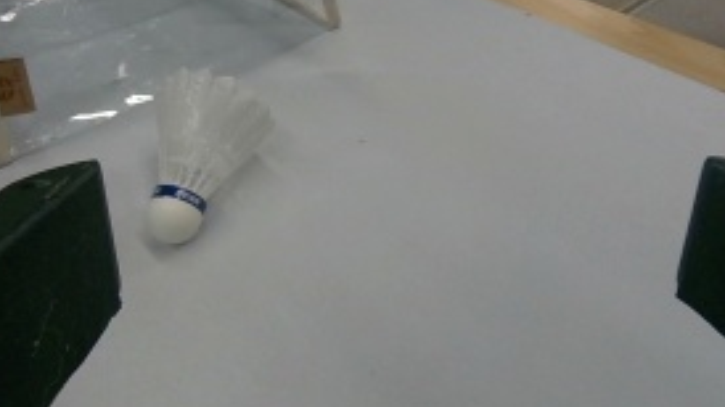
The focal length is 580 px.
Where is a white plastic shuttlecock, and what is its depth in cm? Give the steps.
Pixel: (215, 120)
Endpoints: (152, 196), (234, 82)
Size in the image = sqrt((234 - 152)**2 + (196 - 82)**2) = 140 px
Real size ~ 6.7 cm
Distance = focal length * real size / size in the image = 580 * 6.7 / 140 = 27.8 cm
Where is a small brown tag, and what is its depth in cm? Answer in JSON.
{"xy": [9, 70], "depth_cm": 29.7}
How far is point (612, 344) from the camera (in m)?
0.239
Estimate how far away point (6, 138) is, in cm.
31.0
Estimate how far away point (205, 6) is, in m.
0.455
